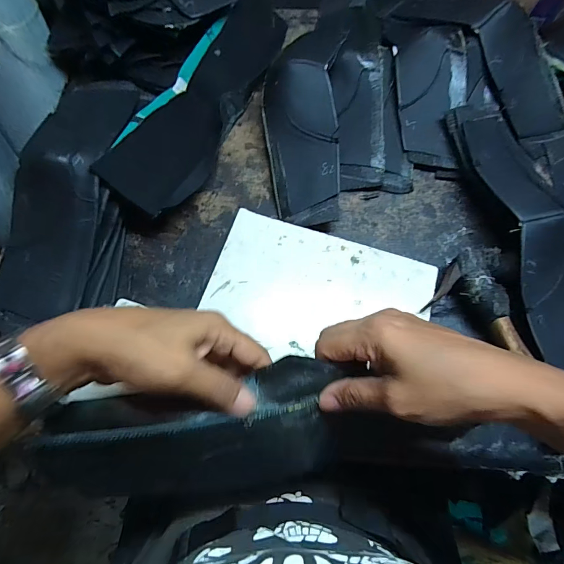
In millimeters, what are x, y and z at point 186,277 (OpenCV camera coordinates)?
(-105, -4, 377)

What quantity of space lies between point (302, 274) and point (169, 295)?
14.4 centimetres

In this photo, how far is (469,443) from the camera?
318mm

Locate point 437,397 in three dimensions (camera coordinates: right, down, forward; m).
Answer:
(0.085, 0.063, 0.188)

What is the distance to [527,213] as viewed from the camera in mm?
346

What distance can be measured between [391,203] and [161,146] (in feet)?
0.913

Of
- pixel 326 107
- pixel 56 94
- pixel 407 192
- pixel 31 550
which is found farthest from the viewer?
pixel 31 550

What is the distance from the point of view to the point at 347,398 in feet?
0.743

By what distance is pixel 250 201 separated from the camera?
0.411m

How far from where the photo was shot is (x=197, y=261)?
383 millimetres

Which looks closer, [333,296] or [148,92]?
[333,296]

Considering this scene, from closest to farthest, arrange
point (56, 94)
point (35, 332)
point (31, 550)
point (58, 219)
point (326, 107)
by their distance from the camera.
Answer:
point (35, 332) < point (58, 219) < point (326, 107) < point (56, 94) < point (31, 550)

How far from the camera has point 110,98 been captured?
0.422 m

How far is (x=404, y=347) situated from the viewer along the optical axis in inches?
7.81

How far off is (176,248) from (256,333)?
14.0cm

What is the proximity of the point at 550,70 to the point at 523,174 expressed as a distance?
16.3cm

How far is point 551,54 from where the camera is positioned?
0.432 m

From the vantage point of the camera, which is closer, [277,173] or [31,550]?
[277,173]

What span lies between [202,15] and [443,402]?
48.8 cm

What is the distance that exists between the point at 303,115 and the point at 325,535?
1.303 feet

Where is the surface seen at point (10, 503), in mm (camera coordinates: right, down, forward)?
(-743, 606, 941)

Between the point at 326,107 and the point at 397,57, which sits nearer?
the point at 326,107

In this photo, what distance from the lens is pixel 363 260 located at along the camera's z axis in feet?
1.186
